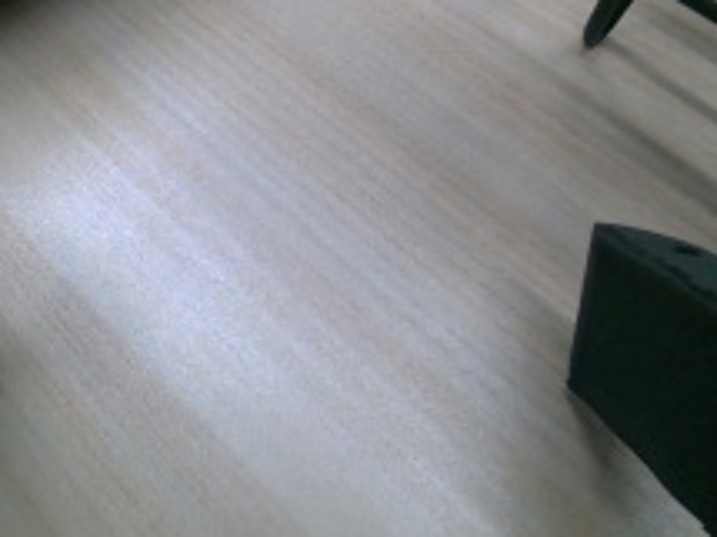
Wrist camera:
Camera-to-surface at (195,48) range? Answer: 5 inches
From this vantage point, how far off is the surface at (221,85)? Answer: 5 inches
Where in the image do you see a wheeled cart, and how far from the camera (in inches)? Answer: Wheeled cart not found
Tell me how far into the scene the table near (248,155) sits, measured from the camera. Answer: 5 inches
